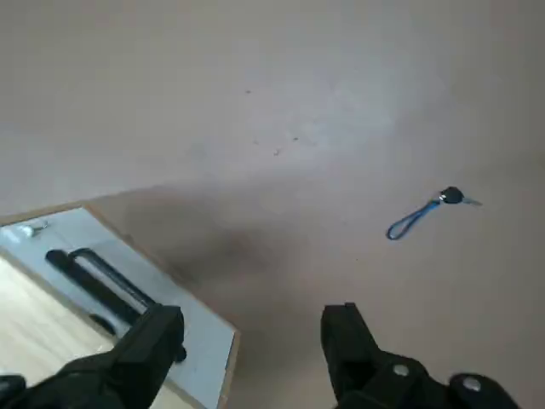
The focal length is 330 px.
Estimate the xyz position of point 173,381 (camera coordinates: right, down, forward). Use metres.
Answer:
(-0.114, 0.195, 0.368)

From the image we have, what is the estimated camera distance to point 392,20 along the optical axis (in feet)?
1.602

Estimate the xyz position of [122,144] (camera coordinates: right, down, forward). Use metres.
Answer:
(-0.244, -0.101, 0.522)

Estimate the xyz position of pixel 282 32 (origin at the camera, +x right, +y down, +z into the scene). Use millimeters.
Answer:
(11, -264, 493)

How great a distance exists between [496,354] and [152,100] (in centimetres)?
72.1

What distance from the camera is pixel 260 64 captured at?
501mm

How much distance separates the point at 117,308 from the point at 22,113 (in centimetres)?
36.2

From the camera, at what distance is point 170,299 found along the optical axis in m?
0.495

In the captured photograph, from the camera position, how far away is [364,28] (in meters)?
0.491

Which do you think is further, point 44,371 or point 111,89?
point 111,89

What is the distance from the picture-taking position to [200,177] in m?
0.529

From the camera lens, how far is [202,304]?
1.807 feet

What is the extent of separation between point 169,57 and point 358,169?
339mm

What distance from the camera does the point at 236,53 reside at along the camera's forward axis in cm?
49.9

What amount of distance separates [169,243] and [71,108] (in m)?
0.262

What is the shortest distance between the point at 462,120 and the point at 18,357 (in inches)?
26.01

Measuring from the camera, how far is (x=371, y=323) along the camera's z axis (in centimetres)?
56.4

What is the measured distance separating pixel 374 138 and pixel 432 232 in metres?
0.182

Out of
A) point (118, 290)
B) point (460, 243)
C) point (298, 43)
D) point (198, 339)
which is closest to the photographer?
point (118, 290)

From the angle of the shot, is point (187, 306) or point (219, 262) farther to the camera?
point (219, 262)

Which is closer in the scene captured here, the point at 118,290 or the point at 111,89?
the point at 118,290

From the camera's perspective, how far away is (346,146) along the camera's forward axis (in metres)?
0.518

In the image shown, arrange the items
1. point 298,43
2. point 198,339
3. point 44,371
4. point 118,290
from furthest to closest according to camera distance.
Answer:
point 298,43 → point 198,339 → point 118,290 → point 44,371
